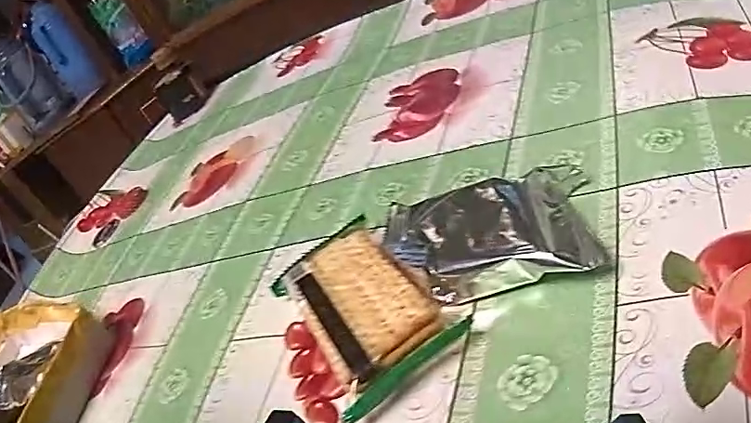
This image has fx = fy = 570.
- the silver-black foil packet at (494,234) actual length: 7.8 centimeters
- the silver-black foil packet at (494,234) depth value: 22.9 centimeters
